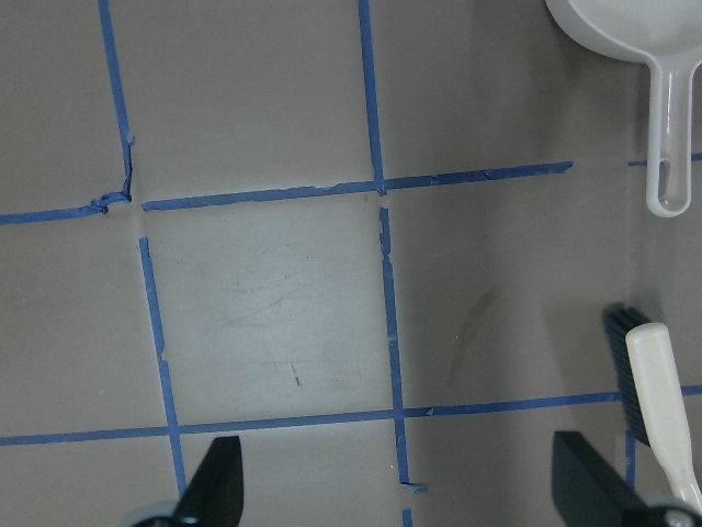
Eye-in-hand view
Please tell me the depth of point (169, 113) as seen from the camera.
48.0 cm
Report the point-to-point distance between point (388, 136) and point (180, 287).
25.4 cm
Quick one: depth of point (679, 122)?
41.5 cm
